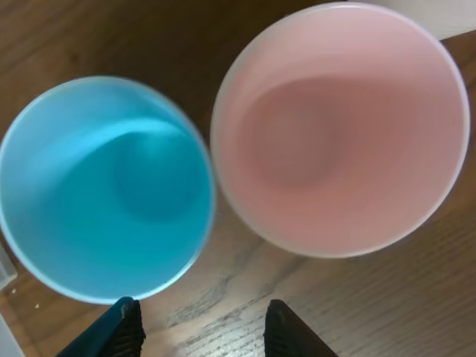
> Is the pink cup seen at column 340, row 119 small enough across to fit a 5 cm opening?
no
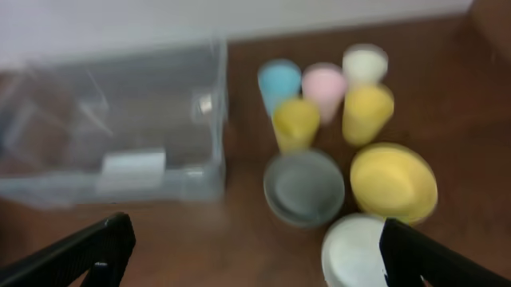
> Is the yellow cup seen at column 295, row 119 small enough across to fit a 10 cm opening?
yes
